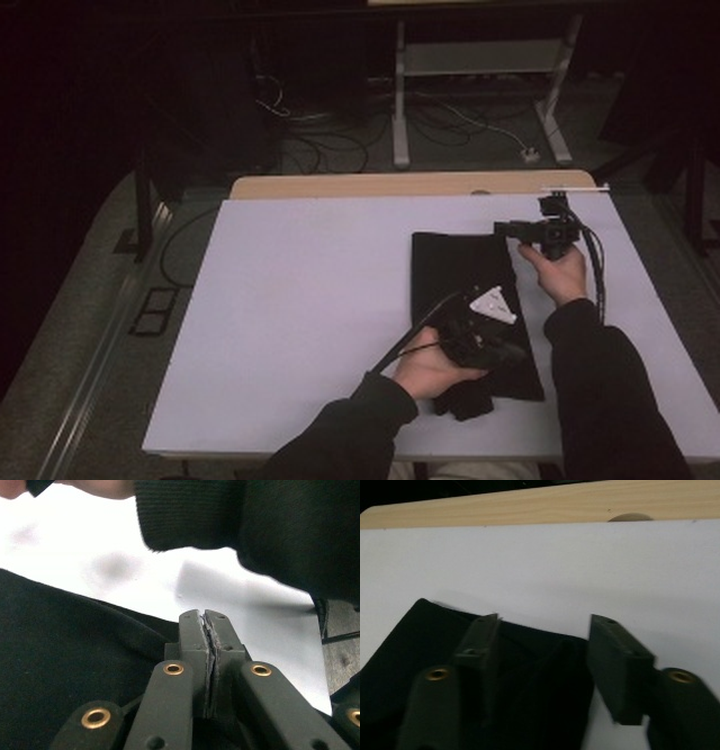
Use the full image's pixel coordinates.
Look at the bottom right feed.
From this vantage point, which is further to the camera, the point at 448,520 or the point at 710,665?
the point at 448,520

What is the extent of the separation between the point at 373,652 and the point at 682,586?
24.1cm

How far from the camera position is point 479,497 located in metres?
0.366

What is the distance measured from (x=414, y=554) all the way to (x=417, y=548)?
10 mm

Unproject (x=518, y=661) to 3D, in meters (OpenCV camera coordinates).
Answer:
(-0.014, 0.030, 0.157)

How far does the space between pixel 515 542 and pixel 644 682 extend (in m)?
0.201

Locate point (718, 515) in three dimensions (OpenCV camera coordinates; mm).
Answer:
(148, -83, 217)

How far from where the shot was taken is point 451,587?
9.31 inches

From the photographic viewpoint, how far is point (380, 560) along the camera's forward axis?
1.023 ft

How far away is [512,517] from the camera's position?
0.310 m

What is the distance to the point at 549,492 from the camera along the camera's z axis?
315 millimetres

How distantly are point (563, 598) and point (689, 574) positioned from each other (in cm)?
8.4

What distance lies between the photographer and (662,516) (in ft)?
0.768

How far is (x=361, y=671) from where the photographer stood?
18.7 cm

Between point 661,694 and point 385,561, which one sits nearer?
point 661,694

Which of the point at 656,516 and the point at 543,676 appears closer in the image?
the point at 543,676

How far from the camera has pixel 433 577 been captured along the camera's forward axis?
0.255m

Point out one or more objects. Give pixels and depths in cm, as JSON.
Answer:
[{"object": "black cloth", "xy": [394, 666], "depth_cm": 18.5}, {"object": "bare pale wood strip", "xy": [596, 506], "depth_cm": 27.1}]
